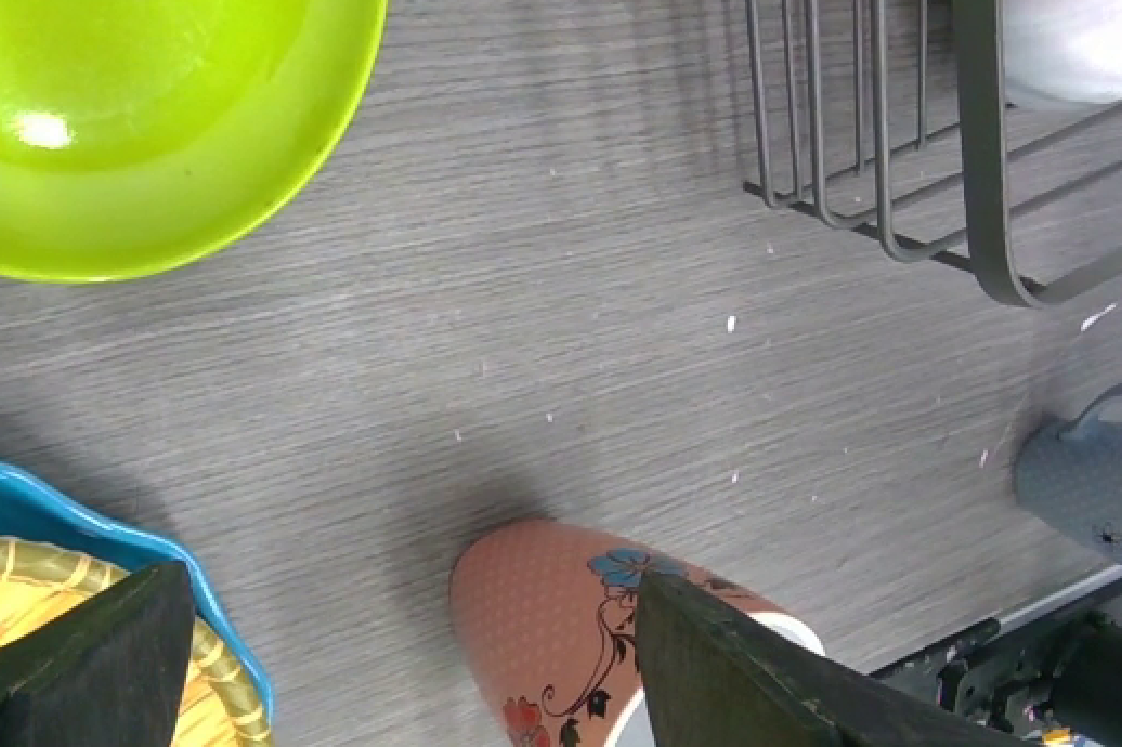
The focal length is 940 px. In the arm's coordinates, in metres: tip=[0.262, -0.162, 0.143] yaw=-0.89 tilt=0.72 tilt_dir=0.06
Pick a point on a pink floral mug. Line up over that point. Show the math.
Pink floral mug: pixel (551, 574)
Where the gripper would land: (202, 410)
Error right in the picture ~ 0.085 m
Error up in the picture ~ -0.047 m
Picture right, in the arm's axes = (cos(yaw), sin(yaw)) = (cos(-0.89), sin(-0.89)) = (0.629, -0.777)
Picture up, in the arm's axes = (-sin(yaw), cos(yaw)) = (0.777, 0.629)
Move = error right * picture right + error up * picture up = 0.085 * (0.629, -0.777) + (-0.047) * (0.777, 0.629) = (0.017, -0.096) m
Target = tip + move = (0.262, -0.162) + (0.017, -0.096) = (0.279, -0.258) m
Length of the move = sqrt(0.017**2 + (-0.096)**2) = 0.097 m
Already lined up (within 0.02 m)? 0.097 >= 0.02, so no
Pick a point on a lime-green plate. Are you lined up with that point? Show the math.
Lime-green plate: pixel (59, 107)
Where the gripper would land: (202, 410)
Error right in the picture ~ -0.030 m
Error up in the picture ~ 0.078 m
Picture right, in the arm's axes = (cos(yaw), sin(yaw)) = (cos(-0.89), sin(-0.89)) = (0.629, -0.777)
Picture up, in the arm's axes = (-sin(yaw), cos(yaw)) = (0.777, 0.629)
Move = error right * picture right + error up * picture up = -0.030 * (0.629, -0.777) + 0.078 * (0.777, 0.629) = (0.042, 0.072) m
Target = tip + move = (0.262, -0.162) + (0.042, 0.072) = (0.304, -0.090) m
Length of the move = sqrt(0.042**2 + 0.072**2) = 0.083 m
Lined up (within 0.02 m)? 0.083 >= 0.02, so no
